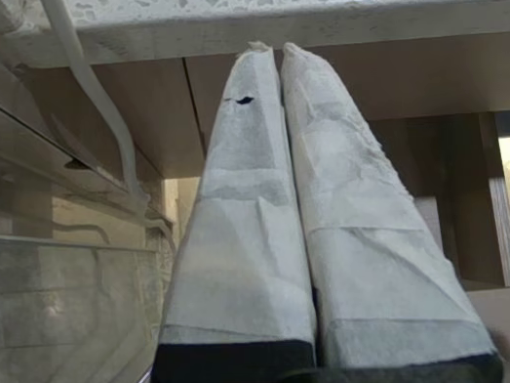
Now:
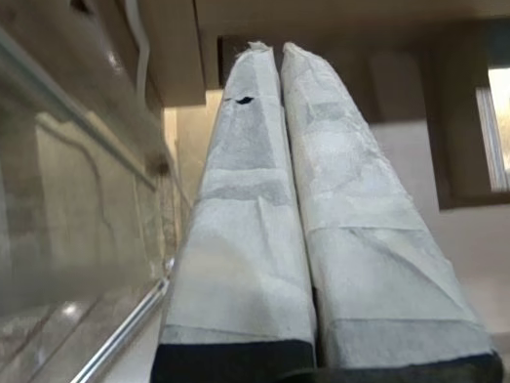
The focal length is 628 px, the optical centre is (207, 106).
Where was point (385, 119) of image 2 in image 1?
hidden
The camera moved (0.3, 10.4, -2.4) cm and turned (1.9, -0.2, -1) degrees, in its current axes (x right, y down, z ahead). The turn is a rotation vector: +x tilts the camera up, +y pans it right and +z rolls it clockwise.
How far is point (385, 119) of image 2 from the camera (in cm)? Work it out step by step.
Same point in image 1: hidden, so can't triangulate
Estimated depth ≈ 68.2 cm
